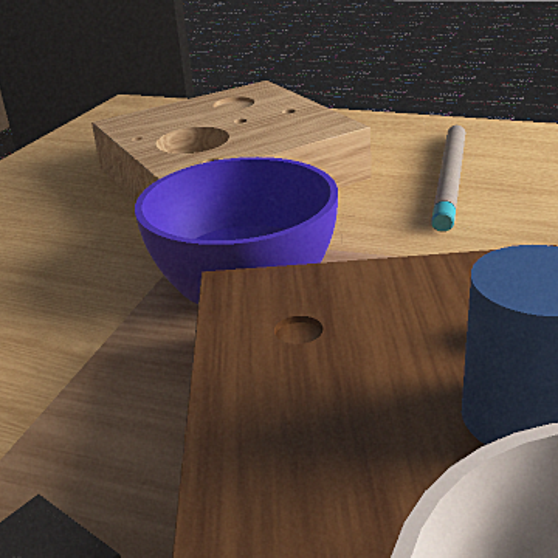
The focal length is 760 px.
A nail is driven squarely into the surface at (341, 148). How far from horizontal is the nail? 0°
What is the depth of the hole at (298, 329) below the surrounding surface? 0.003m
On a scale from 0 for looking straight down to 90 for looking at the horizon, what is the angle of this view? 59°
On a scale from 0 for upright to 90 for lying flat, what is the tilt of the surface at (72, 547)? 90°
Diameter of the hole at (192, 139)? 0.045m
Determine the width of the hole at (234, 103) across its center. 0.028m
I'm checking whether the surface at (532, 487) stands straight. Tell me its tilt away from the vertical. 9°
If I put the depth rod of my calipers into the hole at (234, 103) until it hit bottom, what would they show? 0.003m
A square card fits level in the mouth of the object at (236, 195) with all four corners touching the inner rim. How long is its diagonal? 0.091m
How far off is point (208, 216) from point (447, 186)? 0.136m
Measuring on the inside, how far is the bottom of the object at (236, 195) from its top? 0.035m
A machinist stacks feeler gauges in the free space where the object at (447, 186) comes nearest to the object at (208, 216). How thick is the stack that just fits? 0.061m
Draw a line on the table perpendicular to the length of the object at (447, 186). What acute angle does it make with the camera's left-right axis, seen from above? 16°
